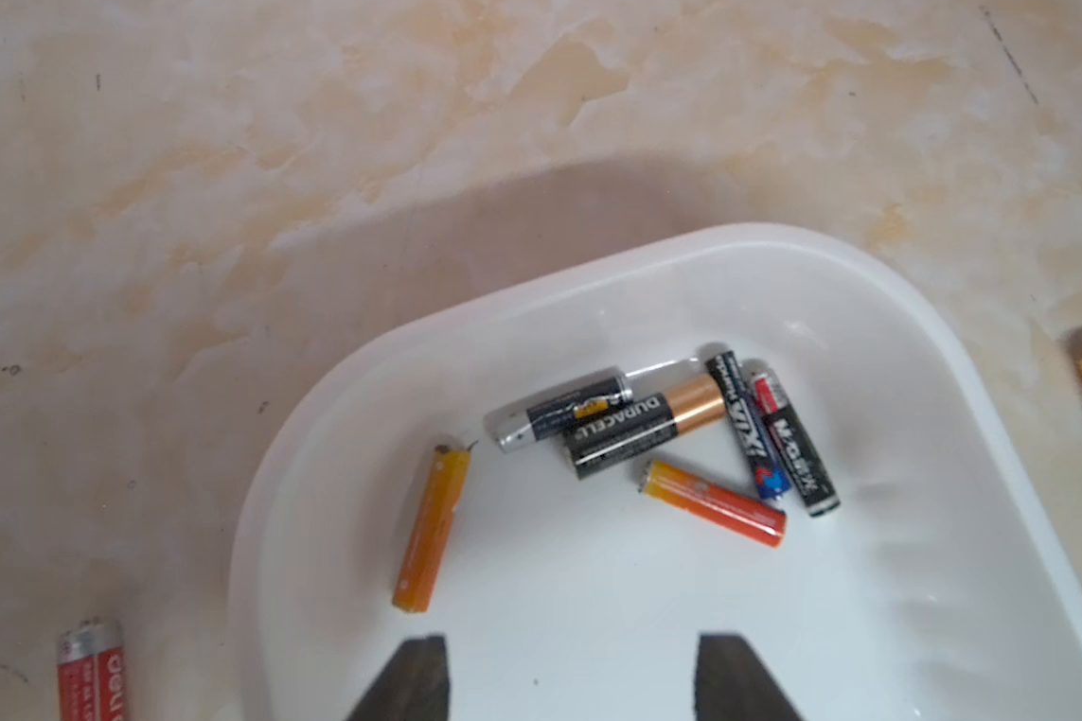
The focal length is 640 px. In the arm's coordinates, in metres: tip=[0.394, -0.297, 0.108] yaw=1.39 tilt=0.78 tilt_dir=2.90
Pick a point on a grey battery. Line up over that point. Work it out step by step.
Grey battery: pixel (599, 394)
Where the gripper would land: (545, 602)
Error right in the picture ≈ 0.016 m
Error up in the picture ≈ 0.055 m
Picture right, in the arm's axes = (cos(yaw), sin(yaw)) = (cos(1.39), sin(1.39)) = (0.180, 0.984)
Picture up, in the arm's axes = (-sin(yaw), cos(yaw)) = (-0.984, 0.180)
Move = error right × picture right + error up × picture up = 0.016 × (0.180, 0.984) + 0.055 × (-0.984, 0.180) = (-0.051, 0.026) m
Goal = tip + move = (0.394, -0.297) + (-0.051, 0.026) = (0.343, -0.271) m
Length of the move = √((-0.051)² + 0.026²) = 0.057 m
Lined up before moving (within 0.02 m)? 0.057 ≥ 0.02, so no
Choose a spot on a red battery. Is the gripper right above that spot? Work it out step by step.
Red battery: pixel (95, 685)
Where the gripper would land: (545, 602)
Error right in the picture ≈ -0.117 m
Error up in the picture ≈ -0.017 m
Picture right, in the arm's axes = (cos(yaw), sin(yaw)) = (cos(1.39), sin(1.39)) = (0.180, 0.984)
Picture up, in the arm's axes = (-sin(yaw), cos(yaw)) = (-0.984, 0.180)
Move = error right × picture right + error up × picture up = -0.117 × (0.180, 0.984) + (-0.017) × (-0.984, 0.180) = (-0.004, -0.118) m
Goal = tip + move = (0.394, -0.297) + (-0.004, -0.118) = (0.390, -0.415) m
Length of the move = √((-0.004)² + (-0.118)²) = 0.118 m
Lined up (within 0.02 m)? 0.118 ≥ 0.02, so no
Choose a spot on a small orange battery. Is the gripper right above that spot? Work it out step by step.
Small orange battery: pixel (668, 484)
Where the gripper would land: (545, 602)
Error right in the picture ≈ 0.035 m
Error up in the picture ≈ 0.030 m
Picture right, in the arm's axes = (cos(yaw), sin(yaw)) = (cos(1.39), sin(1.39)) = (0.180, 0.984)
Picture up, in the arm's axes = (-sin(yaw), cos(yaw)) = (-0.984, 0.180)
Move = error right × picture right + error up × picture up = 0.035 × (0.180, 0.984) + 0.030 × (-0.984, 0.180) = (-0.023, 0.040) m
Goal = tip + move = (0.394, -0.297) + (-0.023, 0.040) = (0.371, -0.257) m
Length of the move = √((-0.023)² + 0.040²) = 0.046 m
Lined up (within 0.02 m)? 0.046 ≥ 0.02, so no
